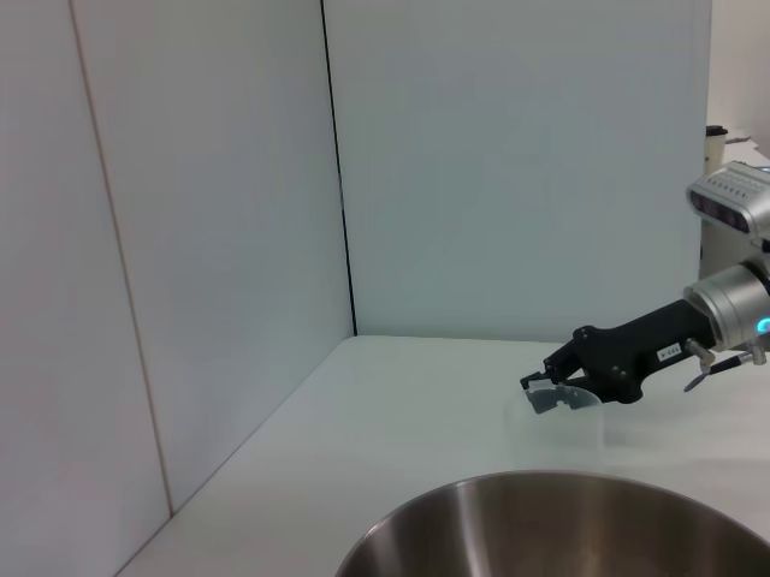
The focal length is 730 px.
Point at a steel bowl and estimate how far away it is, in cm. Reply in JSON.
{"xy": [507, 523], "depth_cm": 41.3}
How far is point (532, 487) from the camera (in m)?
0.41
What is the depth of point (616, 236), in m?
0.78
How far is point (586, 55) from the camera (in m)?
0.72
